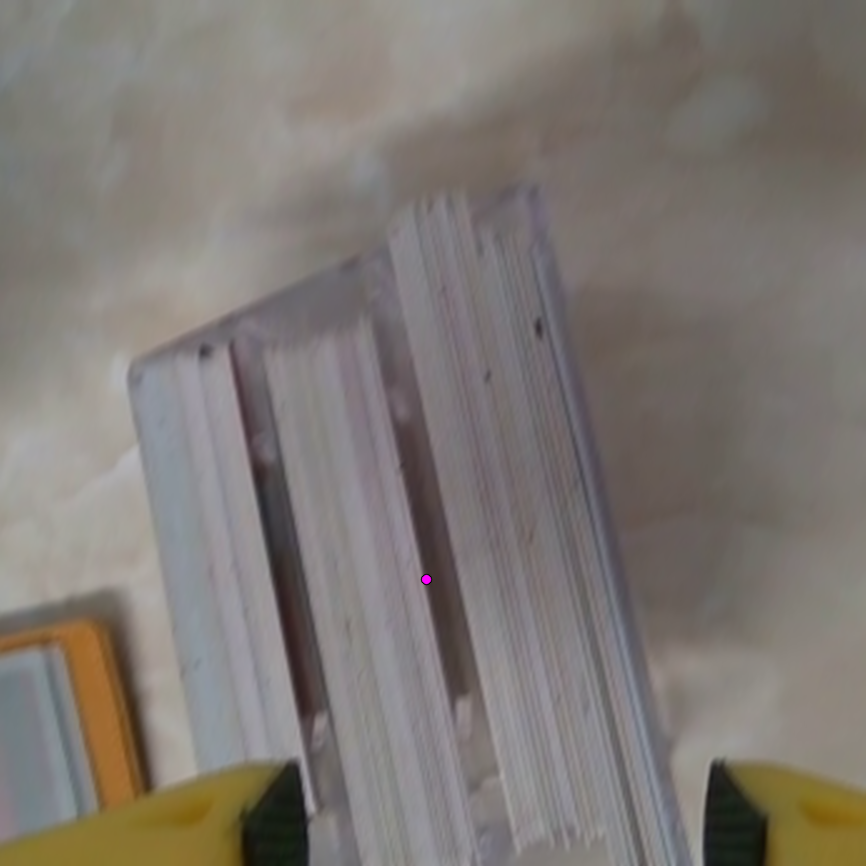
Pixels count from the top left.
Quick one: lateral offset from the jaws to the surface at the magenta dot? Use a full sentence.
Measured sideways from the fingers, the position of the surface at the magenta dot is 0.4 in left.

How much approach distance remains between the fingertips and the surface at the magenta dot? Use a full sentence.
The fingertips would come level with the surface at the magenta dot after a forward move of 2.1 in.

